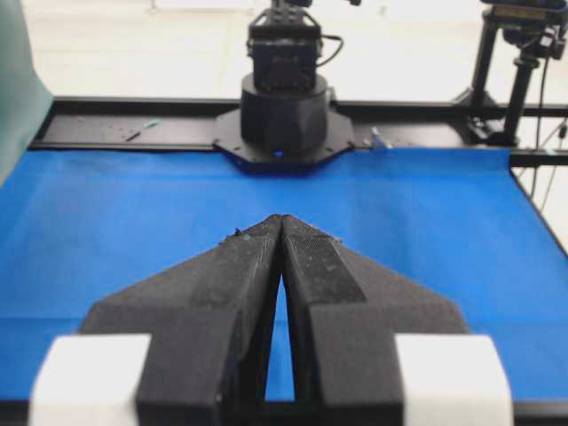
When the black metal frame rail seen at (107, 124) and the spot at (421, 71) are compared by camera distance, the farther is the spot at (421, 71).
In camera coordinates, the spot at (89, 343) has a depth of 4 inches.
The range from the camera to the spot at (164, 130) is 35 inches.
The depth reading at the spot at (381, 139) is 32 inches.
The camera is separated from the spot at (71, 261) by 24 inches.
